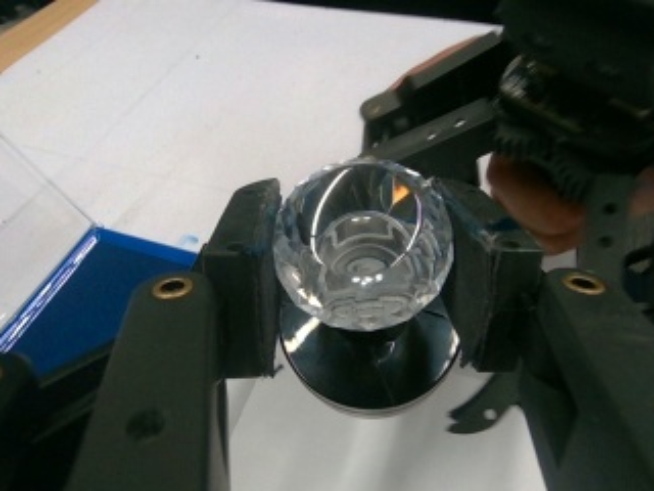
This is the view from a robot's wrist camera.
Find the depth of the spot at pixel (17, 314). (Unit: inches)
9.0 inches

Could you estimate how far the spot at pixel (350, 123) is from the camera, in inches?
13.6 inches

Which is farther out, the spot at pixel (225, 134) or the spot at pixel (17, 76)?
the spot at pixel (17, 76)

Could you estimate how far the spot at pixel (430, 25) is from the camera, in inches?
17.3 inches

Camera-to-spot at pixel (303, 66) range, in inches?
15.8 inches

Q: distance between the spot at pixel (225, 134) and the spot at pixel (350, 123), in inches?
3.8 inches

